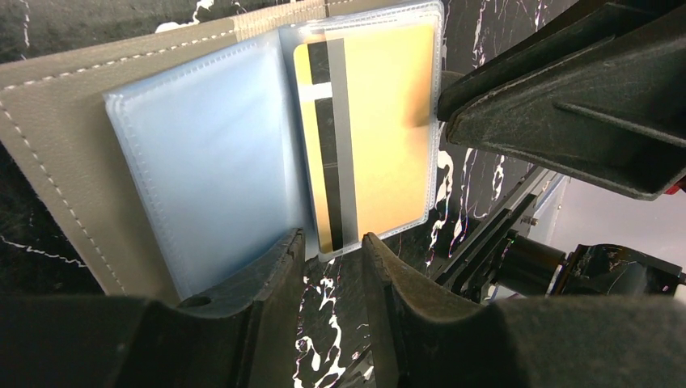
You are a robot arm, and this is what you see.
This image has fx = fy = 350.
lens-to-surface at [108, 208] distance (centimeters): 9.3
proximity winner the surface at [184, 322] vs the surface at [609, 263]: surface at [184, 322]
which nearer the surface at [70, 188] or the surface at [338, 157]: surface at [70, 188]
